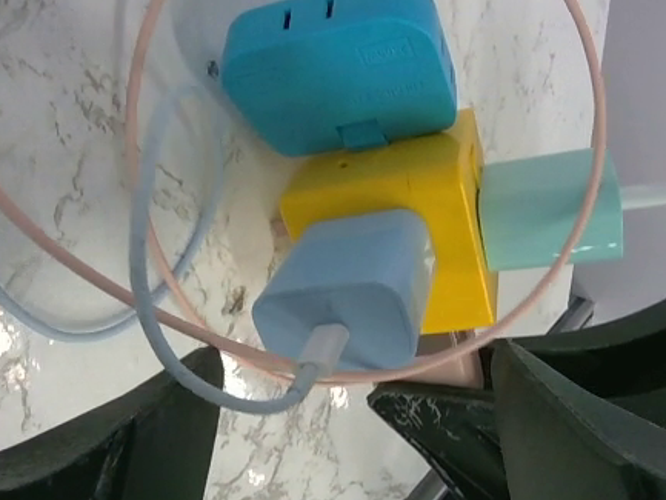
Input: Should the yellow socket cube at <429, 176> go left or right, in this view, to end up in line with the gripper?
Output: left
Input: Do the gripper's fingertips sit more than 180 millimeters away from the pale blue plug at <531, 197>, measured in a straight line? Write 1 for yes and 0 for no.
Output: 0
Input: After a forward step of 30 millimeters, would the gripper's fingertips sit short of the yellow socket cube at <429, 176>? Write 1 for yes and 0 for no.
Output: 1
